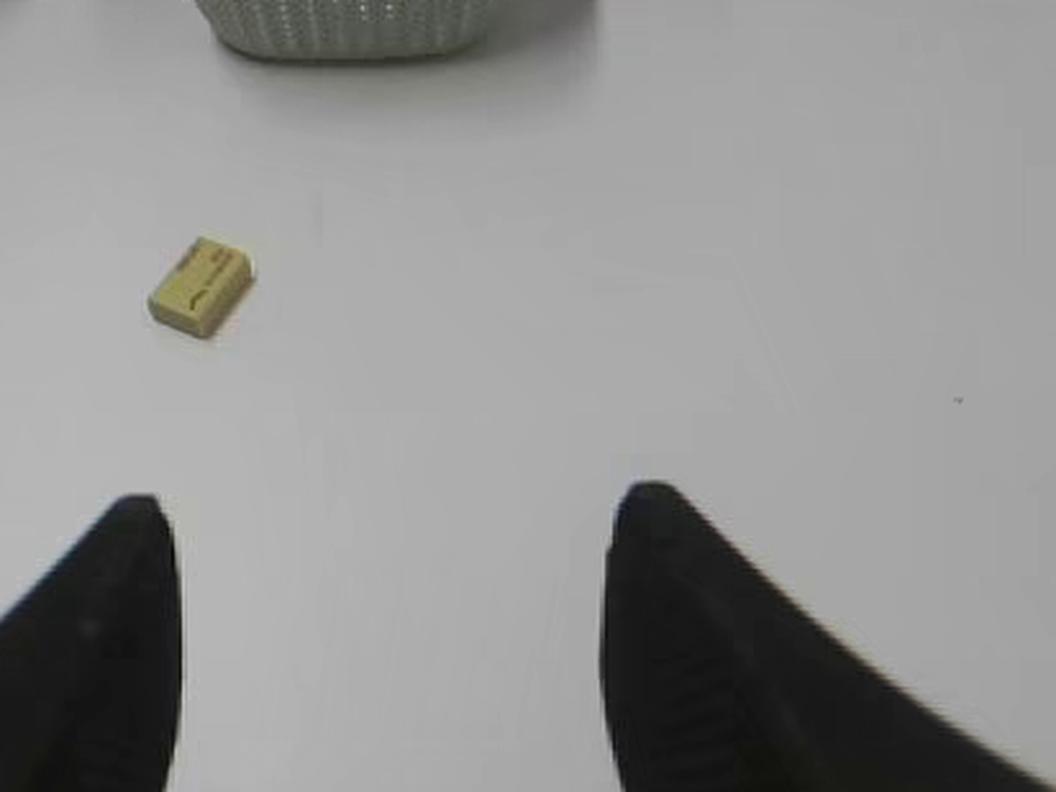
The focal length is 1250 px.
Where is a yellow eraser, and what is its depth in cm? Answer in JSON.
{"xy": [196, 296], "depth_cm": 40.9}
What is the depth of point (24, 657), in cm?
8.8
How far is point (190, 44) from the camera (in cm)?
50.2
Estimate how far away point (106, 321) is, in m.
0.417
